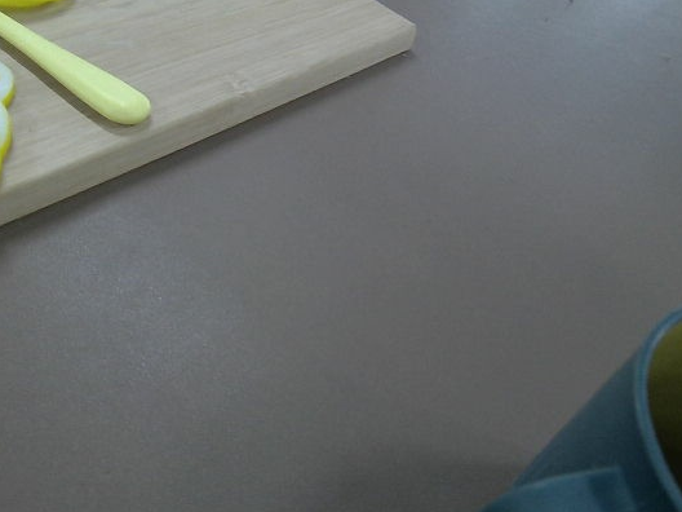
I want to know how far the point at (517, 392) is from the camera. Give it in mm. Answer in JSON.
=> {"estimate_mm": 233}
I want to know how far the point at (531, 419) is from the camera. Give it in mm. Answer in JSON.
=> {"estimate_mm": 226}
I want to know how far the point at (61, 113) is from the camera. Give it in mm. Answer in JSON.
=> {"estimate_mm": 265}
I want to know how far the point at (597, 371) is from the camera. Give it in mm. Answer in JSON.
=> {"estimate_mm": 248}
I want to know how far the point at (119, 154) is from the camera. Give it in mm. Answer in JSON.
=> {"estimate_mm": 262}
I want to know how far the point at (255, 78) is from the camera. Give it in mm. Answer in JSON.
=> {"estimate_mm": 314}
